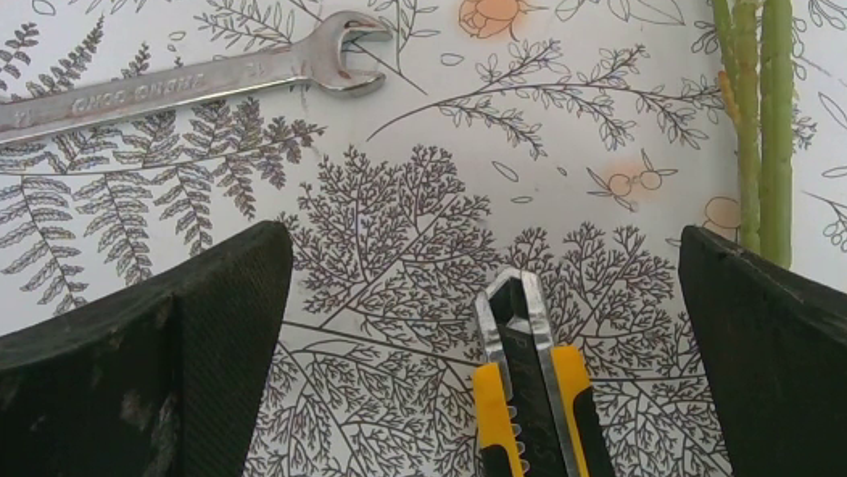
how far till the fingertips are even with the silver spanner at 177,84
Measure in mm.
Roughly 59 mm.
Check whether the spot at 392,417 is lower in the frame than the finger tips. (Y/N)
Y.
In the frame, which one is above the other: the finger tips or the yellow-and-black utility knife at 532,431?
The finger tips.
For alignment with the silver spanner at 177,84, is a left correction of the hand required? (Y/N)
Y.
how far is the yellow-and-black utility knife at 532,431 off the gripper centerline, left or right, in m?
0.013 m right.
